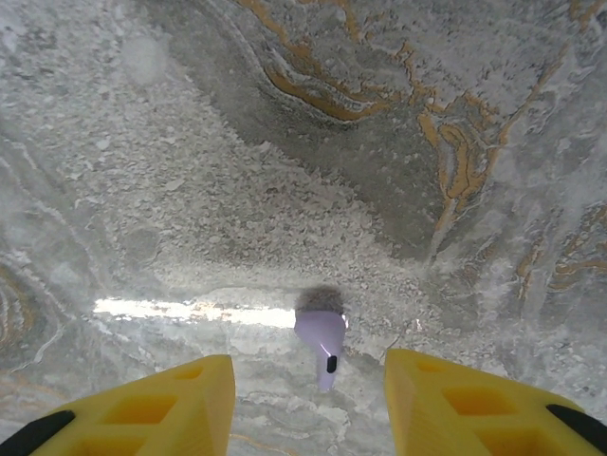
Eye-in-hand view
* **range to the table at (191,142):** 11 cm.
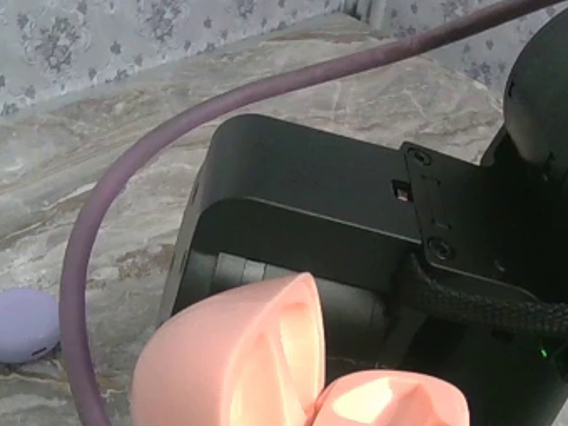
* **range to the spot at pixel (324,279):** 15 cm.
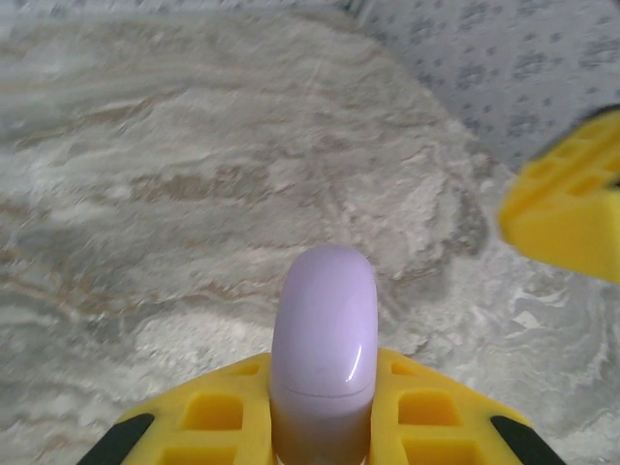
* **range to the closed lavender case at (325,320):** 7 cm.
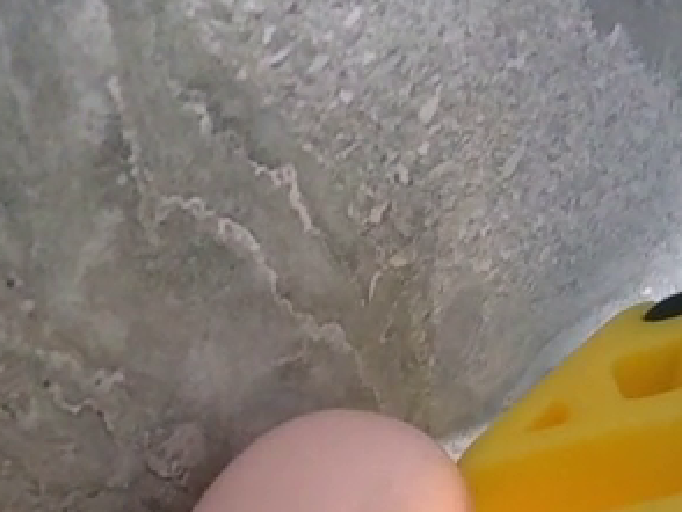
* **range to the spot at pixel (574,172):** 14 cm.
